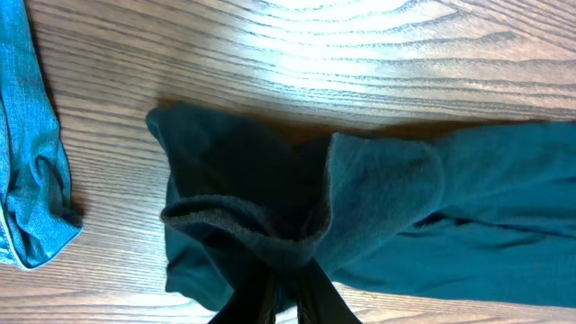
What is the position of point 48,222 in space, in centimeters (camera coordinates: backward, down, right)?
(-18.5, 3.8, -15.4)

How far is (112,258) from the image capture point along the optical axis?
0.769ft

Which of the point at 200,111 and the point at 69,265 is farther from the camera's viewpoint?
the point at 69,265

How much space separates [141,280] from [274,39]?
22.2 cm

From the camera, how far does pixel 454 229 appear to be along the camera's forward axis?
27.3 cm

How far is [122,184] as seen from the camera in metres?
0.213

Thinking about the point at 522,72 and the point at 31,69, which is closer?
the point at 31,69

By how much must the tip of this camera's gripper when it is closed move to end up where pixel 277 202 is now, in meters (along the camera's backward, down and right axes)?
(-0.123, -0.004, -0.008)

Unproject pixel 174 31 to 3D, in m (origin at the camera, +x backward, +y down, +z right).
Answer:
(-0.183, -0.083, -0.072)

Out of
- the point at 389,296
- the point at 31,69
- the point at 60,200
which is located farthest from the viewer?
the point at 389,296

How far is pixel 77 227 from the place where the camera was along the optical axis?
0.662 ft

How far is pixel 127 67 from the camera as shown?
18.5 cm

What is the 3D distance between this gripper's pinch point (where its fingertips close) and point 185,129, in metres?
0.134

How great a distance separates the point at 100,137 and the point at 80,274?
12.1cm

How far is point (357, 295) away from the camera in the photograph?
297mm

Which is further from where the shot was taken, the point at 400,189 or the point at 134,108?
the point at 400,189

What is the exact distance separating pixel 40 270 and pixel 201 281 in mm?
124

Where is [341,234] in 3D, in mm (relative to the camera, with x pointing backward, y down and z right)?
(-225, 55, 40)

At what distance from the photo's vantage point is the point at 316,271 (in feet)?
0.253

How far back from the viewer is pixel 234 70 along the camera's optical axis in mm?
197

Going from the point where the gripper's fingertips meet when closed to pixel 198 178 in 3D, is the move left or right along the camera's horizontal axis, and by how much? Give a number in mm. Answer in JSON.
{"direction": "left", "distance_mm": 62}

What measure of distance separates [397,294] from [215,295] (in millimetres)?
188

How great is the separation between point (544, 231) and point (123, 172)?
0.399m

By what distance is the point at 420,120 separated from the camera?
0.235m

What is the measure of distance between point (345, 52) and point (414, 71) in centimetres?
5.7

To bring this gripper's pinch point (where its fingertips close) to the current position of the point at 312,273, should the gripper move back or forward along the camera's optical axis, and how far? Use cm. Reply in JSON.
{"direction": "back", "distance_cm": 1.9}

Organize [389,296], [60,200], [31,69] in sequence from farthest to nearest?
[389,296], [60,200], [31,69]
